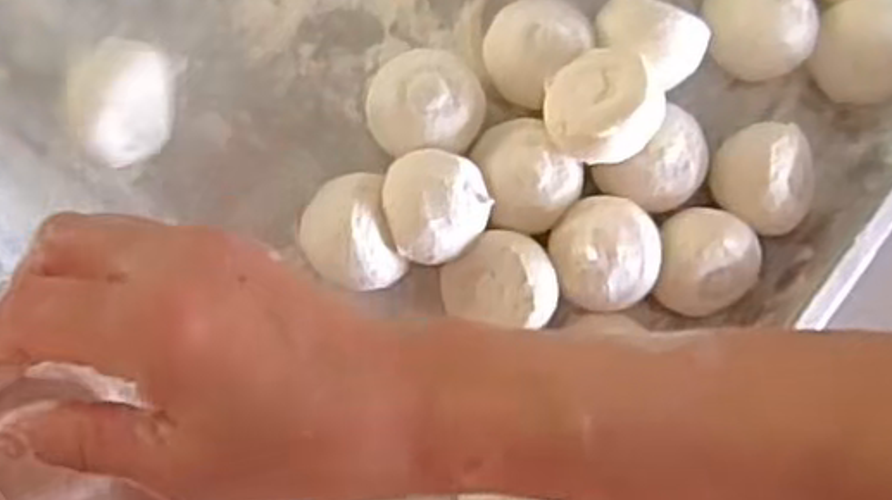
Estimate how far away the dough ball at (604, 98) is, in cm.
44.1
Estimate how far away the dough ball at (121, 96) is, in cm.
44.8
